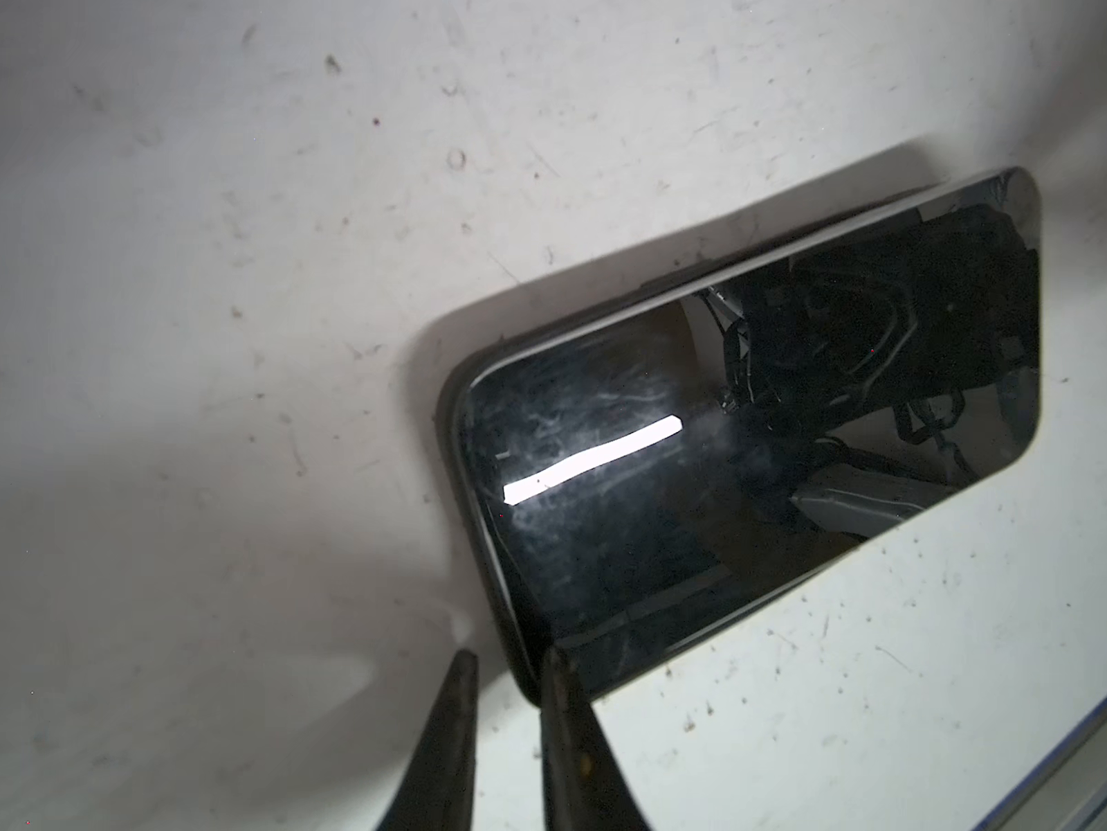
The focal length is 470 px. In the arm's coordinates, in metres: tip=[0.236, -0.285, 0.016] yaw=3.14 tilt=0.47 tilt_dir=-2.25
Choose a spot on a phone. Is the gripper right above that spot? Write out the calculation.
Phone: pixel (742, 444)
Where the gripper would land: (500, 673)
Error right in the image ≈ 0.053 m
Error up in the image ≈ 0.042 m
Image right, in the arm's axes = (cos(yaw), sin(yaw)) = (cos(3.14), sin(3.14)) = (-1.000, 0.002)
Image up, in the arm's axes = (-sin(yaw), cos(yaw)) = (-0.002, -1.000)
Move = error right · image right + error up · image up = 0.053 · (-1.000, 0.002) + 0.042 · (-0.002, -1.000) = (-0.053, -0.042) m
New position = tip + move = (0.236, -0.285) + (-0.053, -0.042) = (0.183, -0.327) m
Length of the move = √((-0.053)² + (-0.042)²) = 0.068 m
Lined up (within 0.02 m)? 0.068 ≥ 0.02, so no
